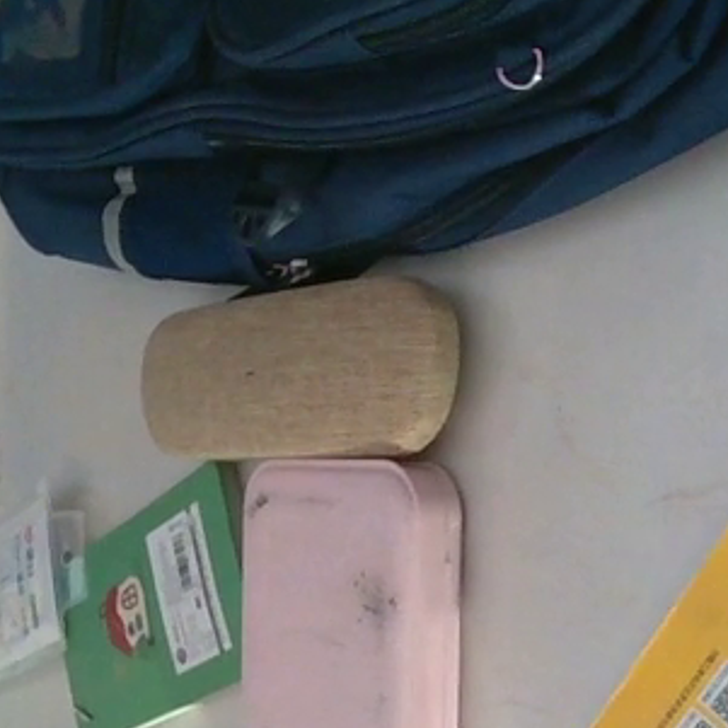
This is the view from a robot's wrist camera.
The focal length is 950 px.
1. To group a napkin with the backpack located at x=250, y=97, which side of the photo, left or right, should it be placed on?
left
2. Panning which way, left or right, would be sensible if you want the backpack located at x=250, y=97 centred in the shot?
left
